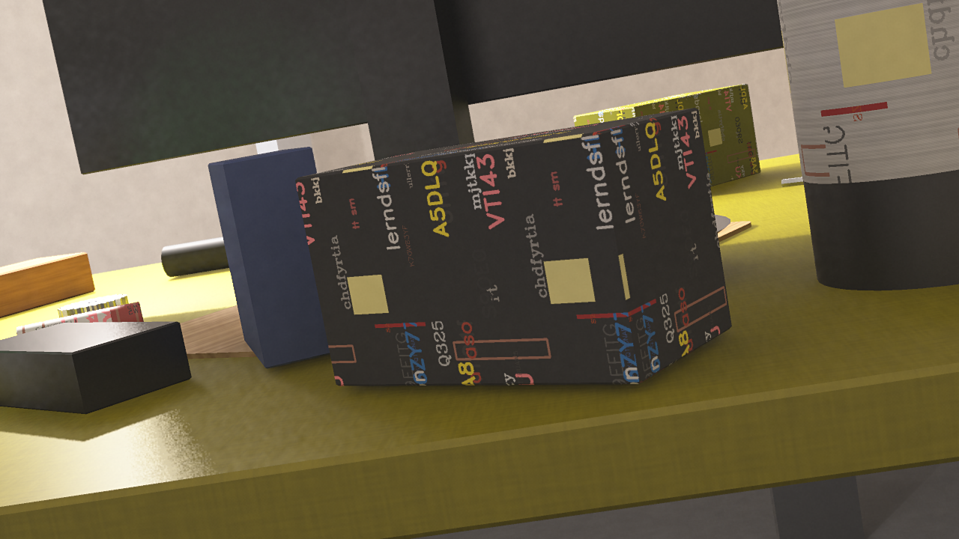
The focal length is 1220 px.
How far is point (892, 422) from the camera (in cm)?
33.2
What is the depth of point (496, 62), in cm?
71.1
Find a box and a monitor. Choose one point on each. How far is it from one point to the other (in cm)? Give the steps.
Box: pixel (521, 257), depth ≈ 37.3 cm
Monitor: pixel (355, 64), depth ≈ 74.2 cm
Gap across the image ≈ 15.0 cm
Depth gap = 74.2 - 37.3 = 36.9 cm
Distance = √(gap across the image² + depth gap²) = √(15.0² + 36.9²) = 39.8 cm
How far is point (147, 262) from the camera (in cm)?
405.1
